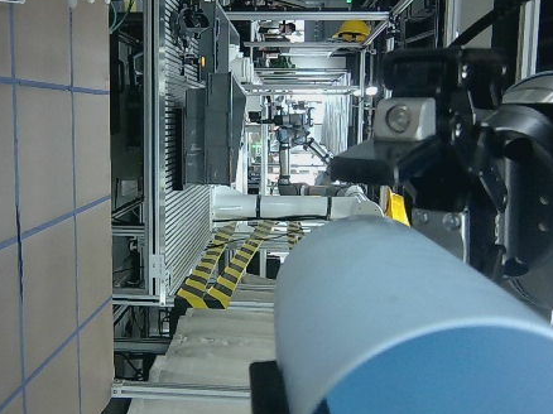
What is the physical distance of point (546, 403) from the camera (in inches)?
6.22

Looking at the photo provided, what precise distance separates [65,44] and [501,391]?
40.52 inches

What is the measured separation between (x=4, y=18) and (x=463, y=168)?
0.792m

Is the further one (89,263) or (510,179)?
(89,263)

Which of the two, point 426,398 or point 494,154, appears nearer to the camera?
point 426,398

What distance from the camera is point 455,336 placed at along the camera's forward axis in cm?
16.7

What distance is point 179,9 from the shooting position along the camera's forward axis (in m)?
2.059

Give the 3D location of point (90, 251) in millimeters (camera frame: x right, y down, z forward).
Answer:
(-391, 94, 1212)

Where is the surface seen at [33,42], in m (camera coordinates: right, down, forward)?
(-0.388, -0.263, 0.904)

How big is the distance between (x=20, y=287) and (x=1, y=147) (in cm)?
22.5

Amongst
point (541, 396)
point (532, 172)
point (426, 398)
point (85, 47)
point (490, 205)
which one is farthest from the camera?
point (85, 47)

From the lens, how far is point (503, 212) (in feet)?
0.817

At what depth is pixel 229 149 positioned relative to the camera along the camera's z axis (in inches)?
81.98

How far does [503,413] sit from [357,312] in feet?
0.213

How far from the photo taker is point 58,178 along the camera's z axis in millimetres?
1025

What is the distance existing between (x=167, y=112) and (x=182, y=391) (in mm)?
957

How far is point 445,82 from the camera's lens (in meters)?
0.208

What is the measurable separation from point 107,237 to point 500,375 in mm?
1247

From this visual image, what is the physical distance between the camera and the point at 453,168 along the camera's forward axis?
0.213m

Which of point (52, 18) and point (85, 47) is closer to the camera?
point (52, 18)

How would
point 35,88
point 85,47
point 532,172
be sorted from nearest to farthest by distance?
point 532,172
point 35,88
point 85,47

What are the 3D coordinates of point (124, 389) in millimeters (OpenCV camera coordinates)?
(-363, 435, 1391)

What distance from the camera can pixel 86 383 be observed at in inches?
47.79
